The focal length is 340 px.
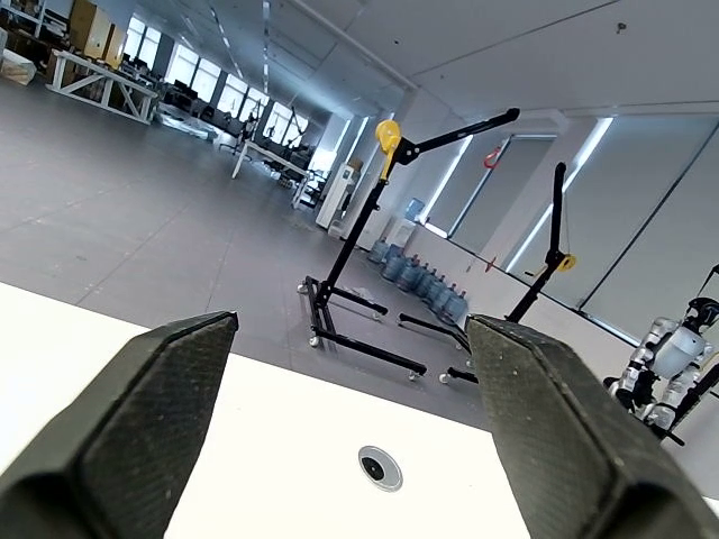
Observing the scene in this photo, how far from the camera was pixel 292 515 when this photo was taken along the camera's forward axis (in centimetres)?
29.1

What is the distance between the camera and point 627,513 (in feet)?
0.16

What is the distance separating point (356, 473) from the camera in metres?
0.37

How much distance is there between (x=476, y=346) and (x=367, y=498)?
0.32 meters

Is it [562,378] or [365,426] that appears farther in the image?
[365,426]

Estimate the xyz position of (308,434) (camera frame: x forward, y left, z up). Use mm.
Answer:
(384, 57, -157)

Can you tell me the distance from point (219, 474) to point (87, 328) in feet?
0.71

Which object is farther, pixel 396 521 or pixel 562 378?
pixel 396 521

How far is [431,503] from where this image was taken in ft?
1.26

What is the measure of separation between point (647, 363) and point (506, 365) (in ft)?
7.16

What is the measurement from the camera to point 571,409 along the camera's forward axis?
5.8cm

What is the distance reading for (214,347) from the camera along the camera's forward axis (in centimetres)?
8.5

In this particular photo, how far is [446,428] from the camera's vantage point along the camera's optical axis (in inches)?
21.24

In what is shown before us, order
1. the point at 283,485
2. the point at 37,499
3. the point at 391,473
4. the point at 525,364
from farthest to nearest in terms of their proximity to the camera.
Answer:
the point at 391,473 > the point at 283,485 > the point at 525,364 > the point at 37,499

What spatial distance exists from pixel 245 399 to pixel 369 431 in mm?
163

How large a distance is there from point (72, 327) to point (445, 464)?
0.47 m

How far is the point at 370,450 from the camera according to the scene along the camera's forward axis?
0.41m

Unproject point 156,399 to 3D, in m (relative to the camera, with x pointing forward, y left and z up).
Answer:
(0.064, 0.038, -0.020)

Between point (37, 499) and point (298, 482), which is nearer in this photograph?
point (37, 499)

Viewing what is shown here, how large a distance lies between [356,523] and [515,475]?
0.30m

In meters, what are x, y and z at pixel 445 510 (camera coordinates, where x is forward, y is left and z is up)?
(0.384, -0.097, -0.243)

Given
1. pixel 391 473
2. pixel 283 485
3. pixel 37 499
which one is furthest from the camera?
pixel 391 473

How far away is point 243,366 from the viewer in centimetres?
43.1
